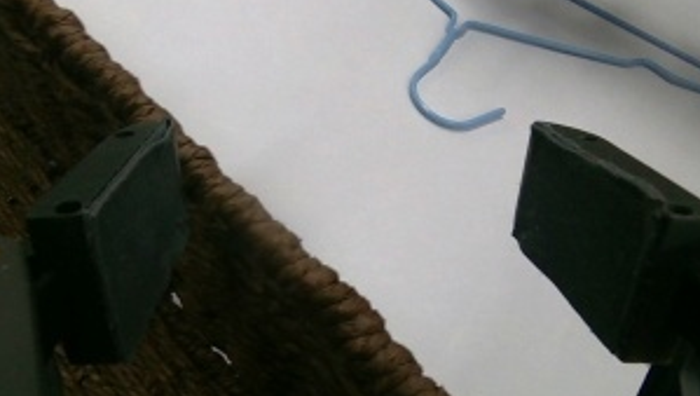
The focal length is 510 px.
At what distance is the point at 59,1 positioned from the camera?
0.892 ft

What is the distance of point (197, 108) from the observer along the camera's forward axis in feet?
0.853

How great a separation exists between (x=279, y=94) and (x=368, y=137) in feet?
0.178

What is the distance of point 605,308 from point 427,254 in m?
0.167

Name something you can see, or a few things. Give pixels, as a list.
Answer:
- thin blue wire hanger [532, 41]

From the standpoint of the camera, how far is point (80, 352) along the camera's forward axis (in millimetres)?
78

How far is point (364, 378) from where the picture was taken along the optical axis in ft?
0.331

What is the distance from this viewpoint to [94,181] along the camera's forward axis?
78 millimetres

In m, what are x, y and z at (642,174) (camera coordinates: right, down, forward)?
(0.048, -0.004, 0.086)

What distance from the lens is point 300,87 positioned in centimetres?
28.7

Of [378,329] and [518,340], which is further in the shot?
[518,340]

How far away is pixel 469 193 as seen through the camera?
0.922 feet

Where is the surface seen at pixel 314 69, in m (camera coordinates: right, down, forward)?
(-0.021, -0.075, 0.298)

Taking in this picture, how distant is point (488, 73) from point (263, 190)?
0.591 feet

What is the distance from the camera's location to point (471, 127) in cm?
30.8

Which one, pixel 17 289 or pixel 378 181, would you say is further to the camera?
pixel 378 181

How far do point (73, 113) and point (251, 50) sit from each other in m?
0.166
